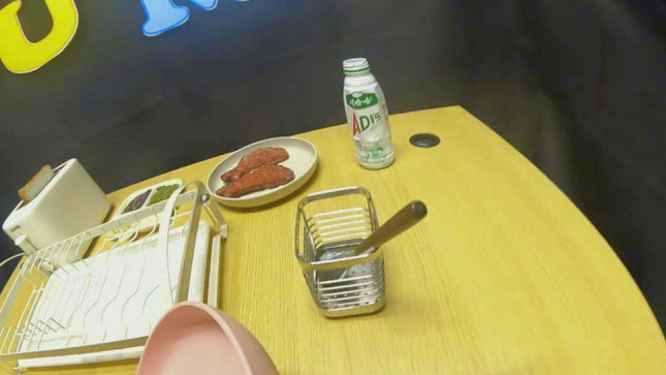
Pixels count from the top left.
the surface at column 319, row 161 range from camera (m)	0.61
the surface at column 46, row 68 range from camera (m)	0.54
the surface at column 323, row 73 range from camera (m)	0.68
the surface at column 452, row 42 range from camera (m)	0.65
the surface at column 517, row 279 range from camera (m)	0.30
